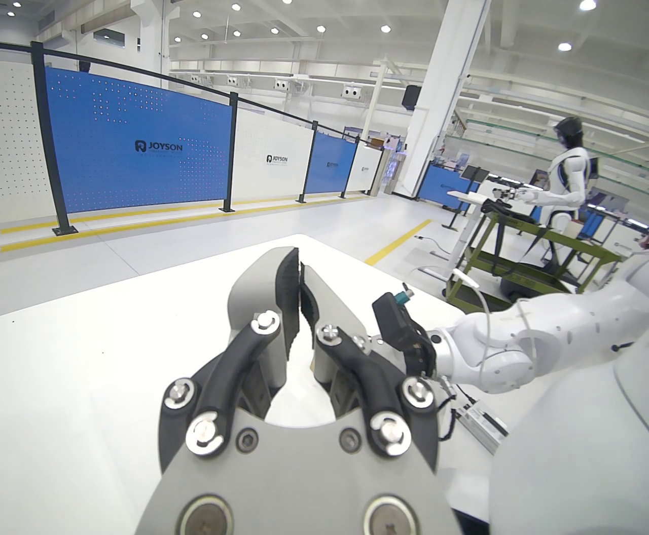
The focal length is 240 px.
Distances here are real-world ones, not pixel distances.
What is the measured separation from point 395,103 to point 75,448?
21.967 feet

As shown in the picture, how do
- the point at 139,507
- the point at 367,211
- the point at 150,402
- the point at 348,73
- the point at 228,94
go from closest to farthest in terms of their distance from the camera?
1. the point at 139,507
2. the point at 150,402
3. the point at 228,94
4. the point at 367,211
5. the point at 348,73

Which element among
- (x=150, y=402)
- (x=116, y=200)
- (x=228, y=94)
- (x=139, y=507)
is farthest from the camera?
(x=228, y=94)

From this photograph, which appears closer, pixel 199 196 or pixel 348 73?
pixel 199 196

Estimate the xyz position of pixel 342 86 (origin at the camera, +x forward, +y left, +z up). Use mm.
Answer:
(5283, -783, 4127)

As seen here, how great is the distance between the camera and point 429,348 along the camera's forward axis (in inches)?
12.02

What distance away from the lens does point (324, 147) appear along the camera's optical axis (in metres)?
3.605

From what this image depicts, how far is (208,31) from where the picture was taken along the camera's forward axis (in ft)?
17.794

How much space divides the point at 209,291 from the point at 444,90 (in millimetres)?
3785

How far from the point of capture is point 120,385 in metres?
0.296

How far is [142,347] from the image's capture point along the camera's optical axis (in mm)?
350

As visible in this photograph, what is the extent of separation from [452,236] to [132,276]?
165.68 inches

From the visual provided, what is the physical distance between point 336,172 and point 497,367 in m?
4.275

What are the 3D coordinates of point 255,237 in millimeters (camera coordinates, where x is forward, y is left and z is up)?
(2193, 467, 296)

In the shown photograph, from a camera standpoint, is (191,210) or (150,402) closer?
(150,402)

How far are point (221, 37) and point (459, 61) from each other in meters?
5.705

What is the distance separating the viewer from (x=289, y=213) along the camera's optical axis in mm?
2998

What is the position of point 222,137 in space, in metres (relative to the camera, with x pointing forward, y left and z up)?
(2.264, 0.808, 1.264)

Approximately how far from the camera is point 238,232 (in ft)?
7.172

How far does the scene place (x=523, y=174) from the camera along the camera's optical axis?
4.945m

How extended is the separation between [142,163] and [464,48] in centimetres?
364.5

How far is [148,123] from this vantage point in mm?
1729

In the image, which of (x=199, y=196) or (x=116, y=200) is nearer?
(x=116, y=200)
